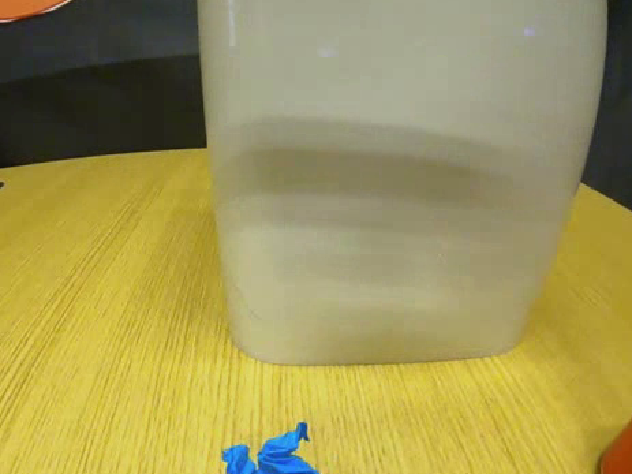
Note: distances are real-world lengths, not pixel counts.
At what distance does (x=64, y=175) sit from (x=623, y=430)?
2.209ft

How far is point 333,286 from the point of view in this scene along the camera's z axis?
18.9cm

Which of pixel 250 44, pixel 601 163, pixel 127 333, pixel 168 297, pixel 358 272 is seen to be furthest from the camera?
pixel 601 163

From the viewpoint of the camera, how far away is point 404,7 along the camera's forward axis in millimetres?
135

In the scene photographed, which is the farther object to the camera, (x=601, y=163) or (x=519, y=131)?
(x=601, y=163)

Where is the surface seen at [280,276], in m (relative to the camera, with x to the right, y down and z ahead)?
(-0.015, 0.019, 0.186)

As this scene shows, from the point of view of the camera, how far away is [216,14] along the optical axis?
0.465 ft

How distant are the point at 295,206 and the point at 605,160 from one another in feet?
2.587

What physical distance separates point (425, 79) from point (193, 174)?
440 millimetres

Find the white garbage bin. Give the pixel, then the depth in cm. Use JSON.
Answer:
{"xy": [397, 118], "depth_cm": 15.6}

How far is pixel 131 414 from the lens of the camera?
16.9 cm

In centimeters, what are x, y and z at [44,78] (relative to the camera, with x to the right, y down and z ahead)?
(-44.0, -33.2, 59.2)

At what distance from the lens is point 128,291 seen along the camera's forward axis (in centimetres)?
27.2

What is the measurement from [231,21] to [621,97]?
2.649 ft

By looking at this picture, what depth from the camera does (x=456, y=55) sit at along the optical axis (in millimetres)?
145

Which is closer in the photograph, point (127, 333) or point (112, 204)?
point (127, 333)

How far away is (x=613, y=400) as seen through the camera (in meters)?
0.184

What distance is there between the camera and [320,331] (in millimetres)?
200
